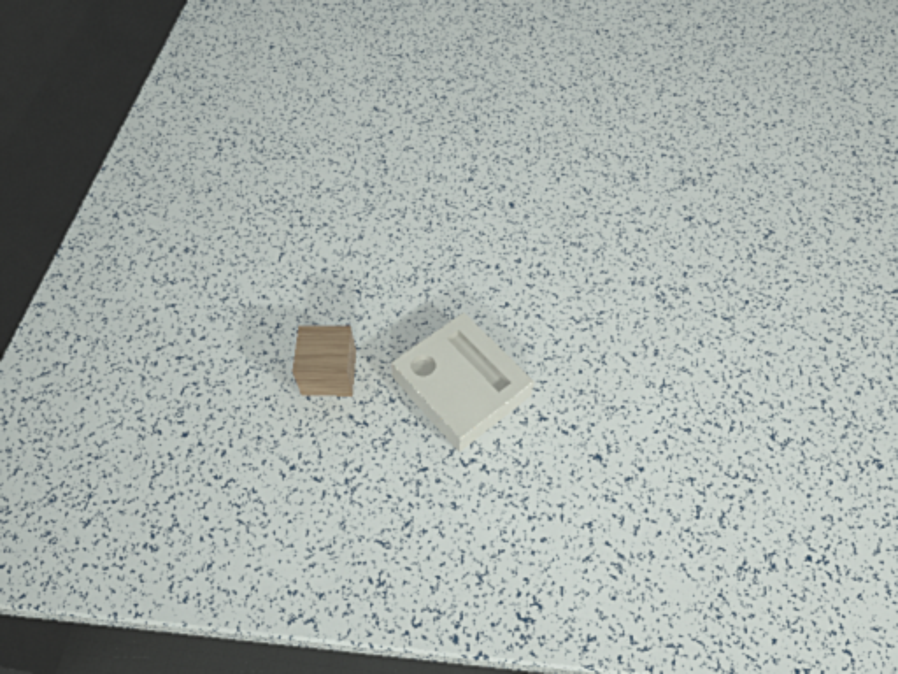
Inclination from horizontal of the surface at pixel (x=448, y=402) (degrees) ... 0
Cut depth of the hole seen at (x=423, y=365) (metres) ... 0.007
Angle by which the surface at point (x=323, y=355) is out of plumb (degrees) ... 90
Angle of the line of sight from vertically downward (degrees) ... 32
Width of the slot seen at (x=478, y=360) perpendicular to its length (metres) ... 0.011
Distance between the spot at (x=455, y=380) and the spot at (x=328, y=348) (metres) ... 0.081
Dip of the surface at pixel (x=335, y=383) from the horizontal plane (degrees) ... 90
